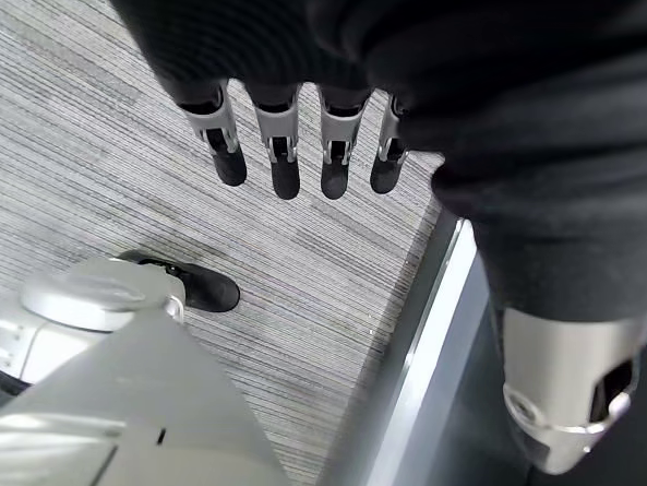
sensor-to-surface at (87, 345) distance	19 cm
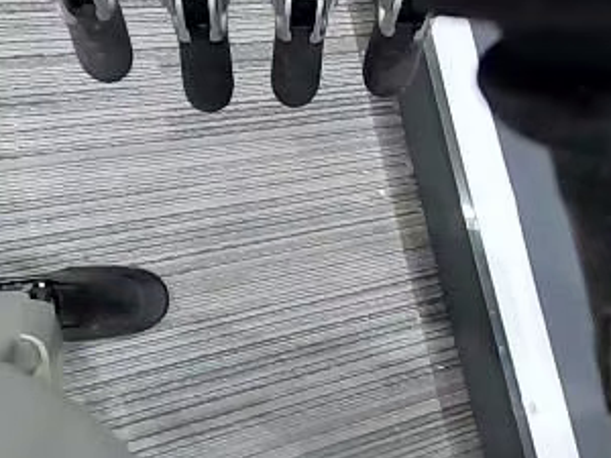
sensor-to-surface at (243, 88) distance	62 cm
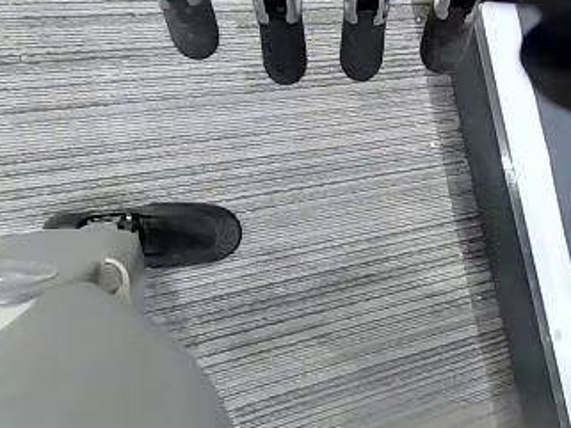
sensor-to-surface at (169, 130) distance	57 cm
